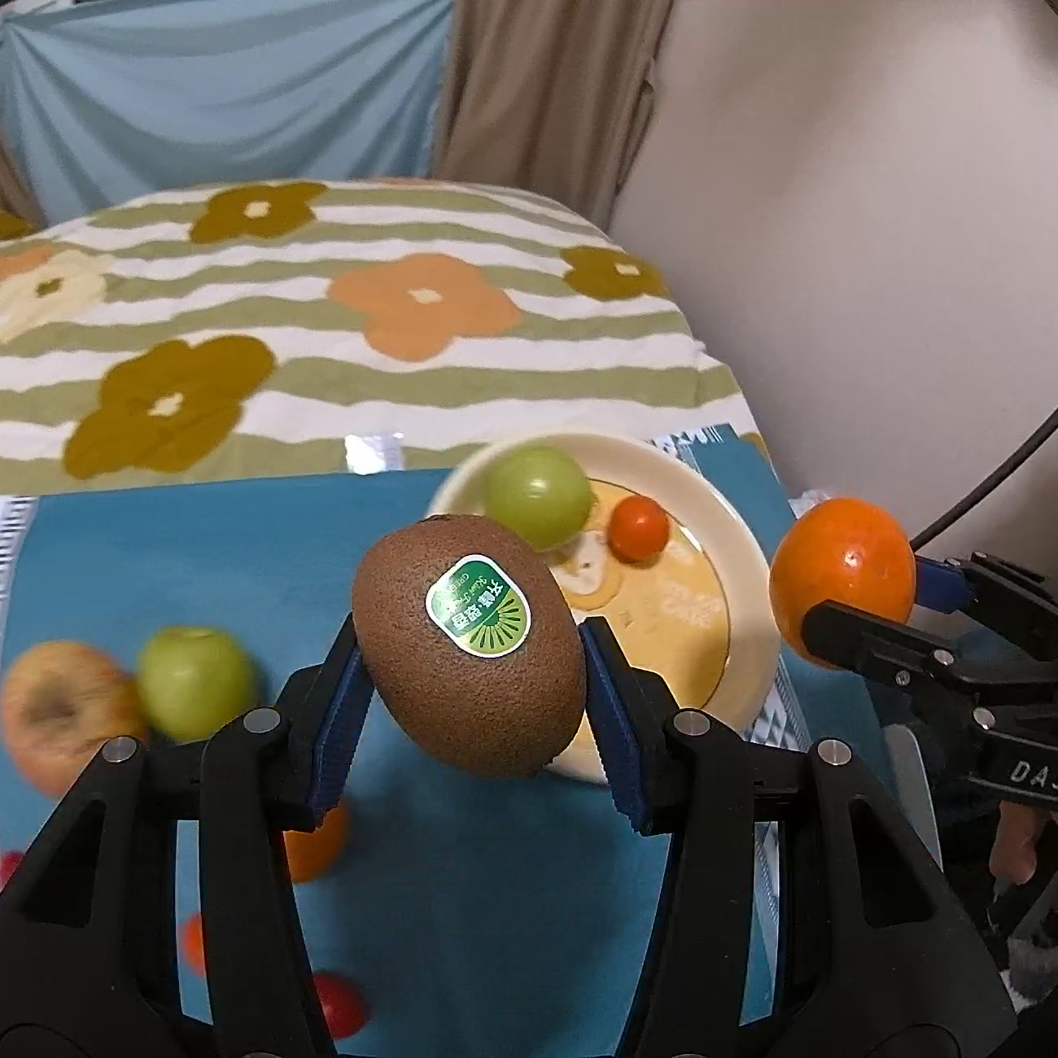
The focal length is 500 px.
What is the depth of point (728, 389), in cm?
67.4
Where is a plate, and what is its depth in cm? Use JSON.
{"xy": [692, 615], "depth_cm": 26.4}
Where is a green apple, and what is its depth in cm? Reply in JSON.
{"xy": [194, 674], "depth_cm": 16.3}
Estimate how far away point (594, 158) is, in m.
1.127
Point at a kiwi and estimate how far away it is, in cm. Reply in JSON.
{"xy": [465, 630], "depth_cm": 9.4}
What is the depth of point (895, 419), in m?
0.576
